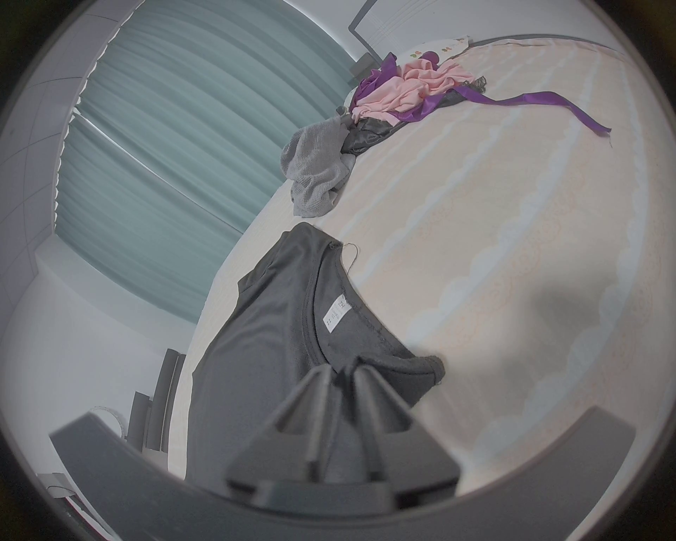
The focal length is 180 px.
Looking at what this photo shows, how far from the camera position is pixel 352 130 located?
1.135 feet

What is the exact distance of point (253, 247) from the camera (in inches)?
26.16

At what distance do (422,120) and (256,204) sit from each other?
155.1cm

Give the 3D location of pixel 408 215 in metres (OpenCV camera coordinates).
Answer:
(0.069, -0.054, 0.166)

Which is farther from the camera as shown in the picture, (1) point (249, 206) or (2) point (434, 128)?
(1) point (249, 206)

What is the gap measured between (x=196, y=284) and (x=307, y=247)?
234.7 cm

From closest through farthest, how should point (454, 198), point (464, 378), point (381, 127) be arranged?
point (464, 378)
point (454, 198)
point (381, 127)

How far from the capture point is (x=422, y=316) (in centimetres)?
11.2

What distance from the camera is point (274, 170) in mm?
1365

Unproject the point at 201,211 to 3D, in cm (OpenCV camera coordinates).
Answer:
(-126.5, -54.4, 140.7)

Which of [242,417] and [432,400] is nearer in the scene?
[432,400]

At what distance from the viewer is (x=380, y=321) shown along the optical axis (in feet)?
0.440

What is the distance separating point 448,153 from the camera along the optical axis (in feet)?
0.541

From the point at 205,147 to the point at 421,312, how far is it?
180.7cm

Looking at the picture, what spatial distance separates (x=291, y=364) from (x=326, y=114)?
170.6 cm

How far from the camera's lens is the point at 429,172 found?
0.174 meters

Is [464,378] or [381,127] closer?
[464,378]

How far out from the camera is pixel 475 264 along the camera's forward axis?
0.333 feet

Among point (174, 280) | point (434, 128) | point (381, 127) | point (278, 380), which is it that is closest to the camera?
point (278, 380)

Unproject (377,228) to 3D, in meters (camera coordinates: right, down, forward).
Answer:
(0.043, -0.044, 0.189)

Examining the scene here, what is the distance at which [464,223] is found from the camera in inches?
4.69

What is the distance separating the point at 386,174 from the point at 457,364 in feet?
0.788

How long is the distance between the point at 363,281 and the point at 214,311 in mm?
774
